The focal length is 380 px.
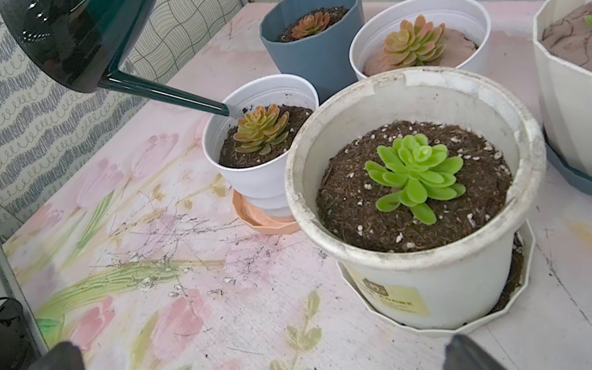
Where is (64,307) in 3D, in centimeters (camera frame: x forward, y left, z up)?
(49.7, 31.0, -15.2)

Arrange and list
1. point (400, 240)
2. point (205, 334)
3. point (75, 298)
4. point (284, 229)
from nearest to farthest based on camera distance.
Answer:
1. point (400, 240)
2. point (205, 334)
3. point (284, 229)
4. point (75, 298)

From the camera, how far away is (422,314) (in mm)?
307

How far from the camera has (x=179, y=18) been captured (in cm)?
81.8

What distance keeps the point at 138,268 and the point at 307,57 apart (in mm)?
335

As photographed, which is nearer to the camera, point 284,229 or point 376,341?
point 376,341

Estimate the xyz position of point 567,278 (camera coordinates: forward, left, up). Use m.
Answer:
(0.332, -0.210, -0.066)

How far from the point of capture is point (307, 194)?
31.0cm

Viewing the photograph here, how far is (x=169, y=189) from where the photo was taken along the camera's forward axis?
568 millimetres

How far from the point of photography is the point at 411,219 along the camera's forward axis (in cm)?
28.3

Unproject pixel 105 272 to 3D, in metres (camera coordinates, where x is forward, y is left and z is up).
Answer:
(0.510, 0.261, -0.110)

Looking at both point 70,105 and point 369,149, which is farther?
point 70,105

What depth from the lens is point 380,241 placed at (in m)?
0.279

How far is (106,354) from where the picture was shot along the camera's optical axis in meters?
0.433

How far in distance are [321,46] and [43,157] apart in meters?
0.585

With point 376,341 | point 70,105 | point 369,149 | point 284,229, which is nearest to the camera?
point 369,149

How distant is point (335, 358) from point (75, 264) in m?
0.405

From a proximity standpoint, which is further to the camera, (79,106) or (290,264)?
(79,106)

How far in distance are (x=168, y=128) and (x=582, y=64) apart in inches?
23.00

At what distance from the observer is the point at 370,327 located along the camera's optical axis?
1.178ft

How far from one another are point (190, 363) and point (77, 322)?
0.188 metres

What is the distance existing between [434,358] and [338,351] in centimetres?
7.7

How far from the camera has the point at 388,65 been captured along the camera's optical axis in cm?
40.2
